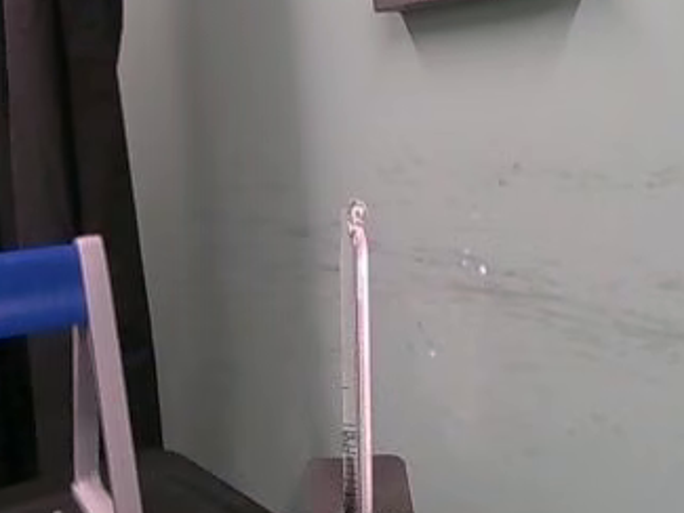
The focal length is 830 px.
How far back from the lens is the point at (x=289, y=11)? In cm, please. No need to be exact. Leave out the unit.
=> 111
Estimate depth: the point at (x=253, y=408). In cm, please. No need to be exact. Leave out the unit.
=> 136
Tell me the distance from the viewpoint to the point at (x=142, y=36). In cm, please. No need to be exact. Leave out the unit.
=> 147
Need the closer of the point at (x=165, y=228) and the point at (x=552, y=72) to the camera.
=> point at (x=552, y=72)
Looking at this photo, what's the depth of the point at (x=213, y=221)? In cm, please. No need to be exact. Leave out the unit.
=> 137
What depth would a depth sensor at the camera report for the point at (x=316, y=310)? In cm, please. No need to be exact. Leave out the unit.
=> 118
